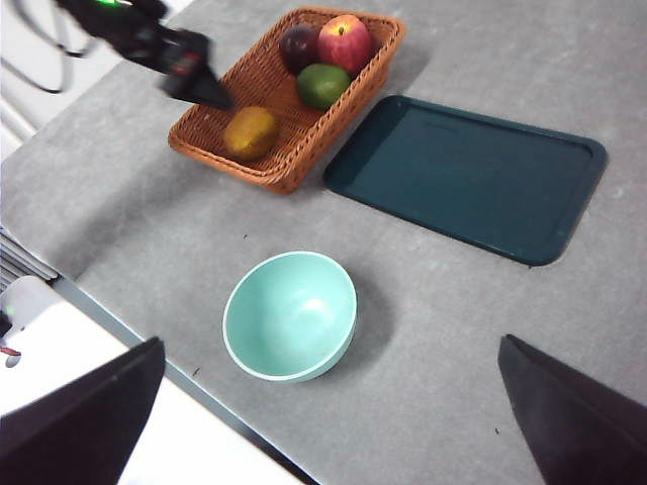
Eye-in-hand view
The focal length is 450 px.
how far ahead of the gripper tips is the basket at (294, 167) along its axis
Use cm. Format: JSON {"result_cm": 37.8}
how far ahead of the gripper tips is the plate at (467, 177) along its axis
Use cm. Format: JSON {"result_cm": 37.4}
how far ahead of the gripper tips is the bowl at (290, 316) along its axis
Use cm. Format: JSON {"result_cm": 28.0}
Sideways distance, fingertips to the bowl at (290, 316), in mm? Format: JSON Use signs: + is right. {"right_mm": -40}
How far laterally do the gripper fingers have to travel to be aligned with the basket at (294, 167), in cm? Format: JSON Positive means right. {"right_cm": -4.0}
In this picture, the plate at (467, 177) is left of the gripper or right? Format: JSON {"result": "right"}
